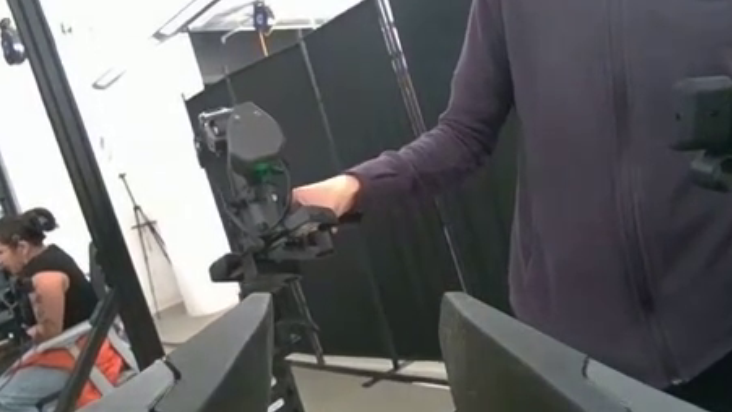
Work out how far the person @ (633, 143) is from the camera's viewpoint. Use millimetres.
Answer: About 562 millimetres from the camera.
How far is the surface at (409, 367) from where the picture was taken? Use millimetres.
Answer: I'd say 2449 millimetres.
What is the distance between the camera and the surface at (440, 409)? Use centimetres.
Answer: 212.9 centimetres, roughly.
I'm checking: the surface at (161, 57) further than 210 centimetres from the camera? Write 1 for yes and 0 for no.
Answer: 1
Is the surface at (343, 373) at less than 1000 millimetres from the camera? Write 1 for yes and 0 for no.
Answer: 0
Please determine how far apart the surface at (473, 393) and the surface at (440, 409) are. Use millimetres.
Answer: ~2204 millimetres
